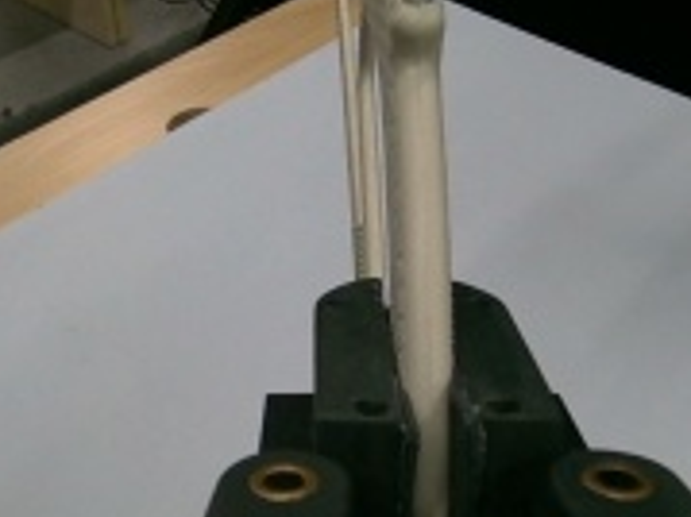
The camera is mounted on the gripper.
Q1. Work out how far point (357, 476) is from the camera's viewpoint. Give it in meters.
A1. 0.079 metres.

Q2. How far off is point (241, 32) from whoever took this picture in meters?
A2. 0.702 metres.

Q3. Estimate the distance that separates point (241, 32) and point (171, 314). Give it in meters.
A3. 0.336 metres.

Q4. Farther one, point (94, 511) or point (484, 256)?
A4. Point (484, 256).

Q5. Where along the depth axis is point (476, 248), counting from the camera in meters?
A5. 0.496 metres.

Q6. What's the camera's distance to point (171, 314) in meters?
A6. 0.446 metres.

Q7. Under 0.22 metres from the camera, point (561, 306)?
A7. Nope.

